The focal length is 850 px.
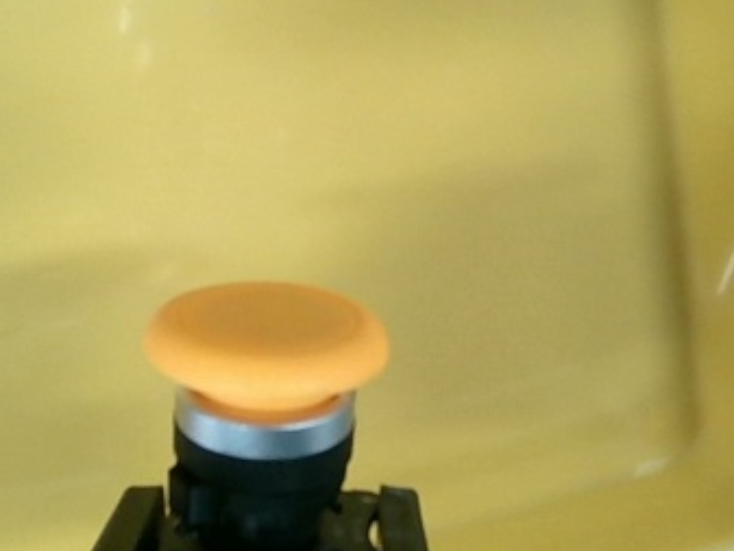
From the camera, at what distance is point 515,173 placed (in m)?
0.232

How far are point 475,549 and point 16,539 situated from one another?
0.462 feet

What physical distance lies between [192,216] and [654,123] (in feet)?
0.420

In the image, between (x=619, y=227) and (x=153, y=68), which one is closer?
(x=153, y=68)

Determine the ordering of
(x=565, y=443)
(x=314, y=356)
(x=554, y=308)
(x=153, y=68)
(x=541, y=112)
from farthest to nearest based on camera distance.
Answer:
1. (x=565, y=443)
2. (x=554, y=308)
3. (x=541, y=112)
4. (x=153, y=68)
5. (x=314, y=356)

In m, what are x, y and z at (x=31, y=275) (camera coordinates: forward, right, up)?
(0.220, -0.089, 0.000)

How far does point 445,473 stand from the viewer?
0.267 m

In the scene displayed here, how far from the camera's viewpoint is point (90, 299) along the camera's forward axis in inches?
8.87

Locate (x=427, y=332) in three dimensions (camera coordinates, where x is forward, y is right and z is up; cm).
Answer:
(24.6, 1.7, -1.6)

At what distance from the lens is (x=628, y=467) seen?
0.278 meters

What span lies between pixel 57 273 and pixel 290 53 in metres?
0.085

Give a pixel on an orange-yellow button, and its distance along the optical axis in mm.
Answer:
(264,349), 126 mm

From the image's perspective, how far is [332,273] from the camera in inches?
9.21

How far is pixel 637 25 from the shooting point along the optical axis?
22.0cm

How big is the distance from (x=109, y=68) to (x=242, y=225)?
53 millimetres

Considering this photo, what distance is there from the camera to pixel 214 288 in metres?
0.143

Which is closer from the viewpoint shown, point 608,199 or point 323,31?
point 323,31

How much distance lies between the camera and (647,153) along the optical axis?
9.27 inches
